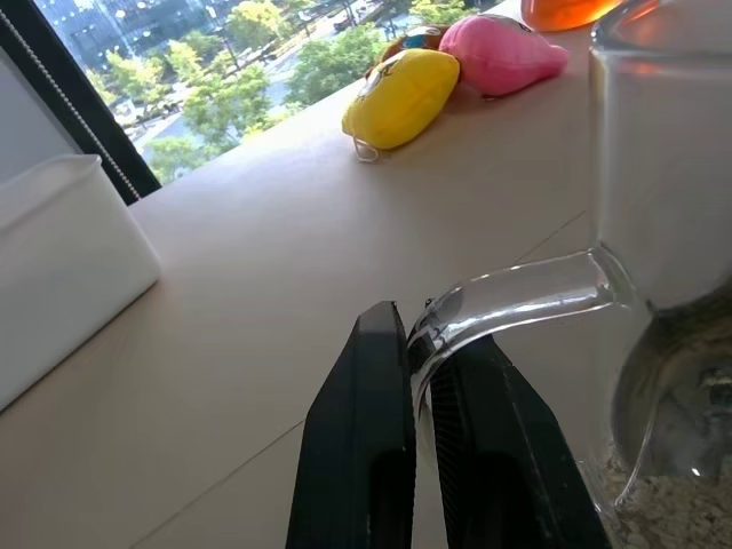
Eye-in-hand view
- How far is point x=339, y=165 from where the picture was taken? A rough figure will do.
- 36 cm
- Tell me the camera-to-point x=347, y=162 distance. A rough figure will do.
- 36 cm
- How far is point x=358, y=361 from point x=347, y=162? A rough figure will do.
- 30 cm
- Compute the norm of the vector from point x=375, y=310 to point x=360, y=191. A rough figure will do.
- 24 cm
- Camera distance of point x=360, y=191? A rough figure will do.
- 32 cm
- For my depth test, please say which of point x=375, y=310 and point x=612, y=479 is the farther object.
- point x=612, y=479
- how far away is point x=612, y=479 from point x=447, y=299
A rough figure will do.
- 7 cm
